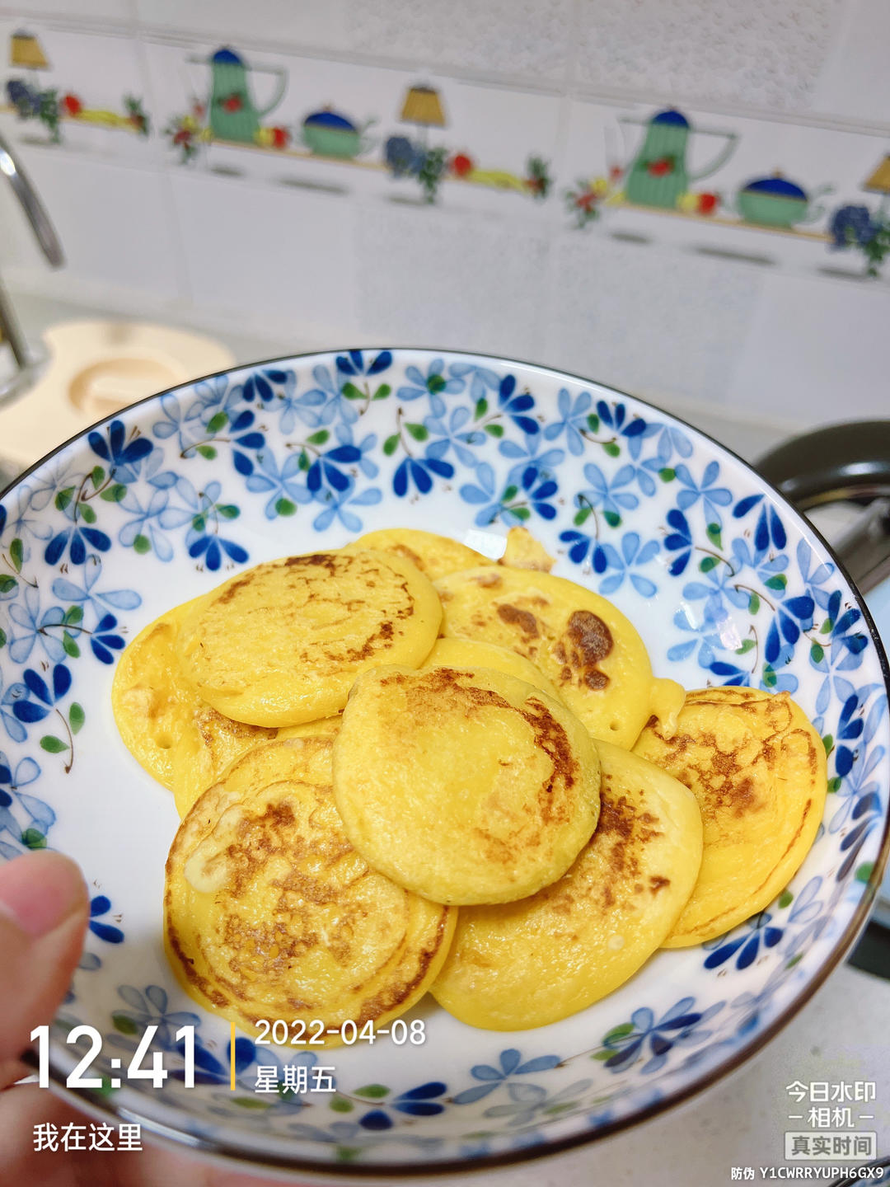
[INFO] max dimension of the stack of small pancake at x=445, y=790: 17.0 centimetres
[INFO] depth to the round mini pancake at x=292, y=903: 27.6 centimetres
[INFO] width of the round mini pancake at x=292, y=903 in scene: 7.0 centimetres
